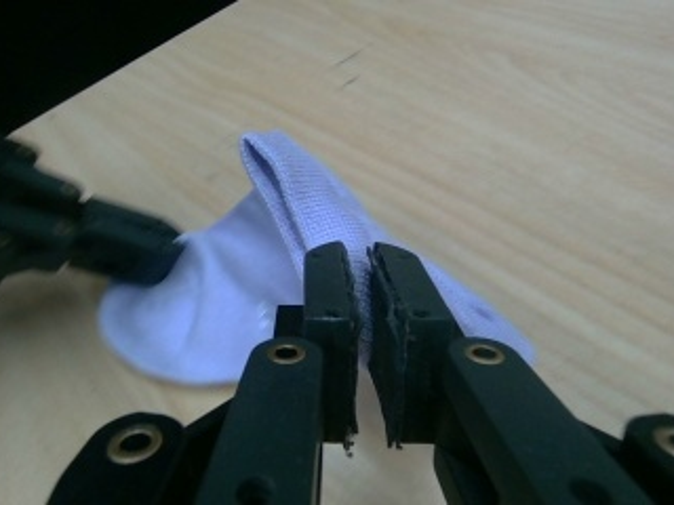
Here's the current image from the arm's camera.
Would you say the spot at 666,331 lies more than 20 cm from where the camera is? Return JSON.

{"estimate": false}

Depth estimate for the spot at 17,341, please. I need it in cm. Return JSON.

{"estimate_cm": 18.8}

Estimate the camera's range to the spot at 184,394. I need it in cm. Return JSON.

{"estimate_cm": 16.1}

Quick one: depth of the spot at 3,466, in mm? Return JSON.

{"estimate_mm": 155}

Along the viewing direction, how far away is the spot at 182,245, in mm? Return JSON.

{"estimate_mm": 192}

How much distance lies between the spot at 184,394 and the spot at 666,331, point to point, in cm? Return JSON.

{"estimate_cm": 16.2}

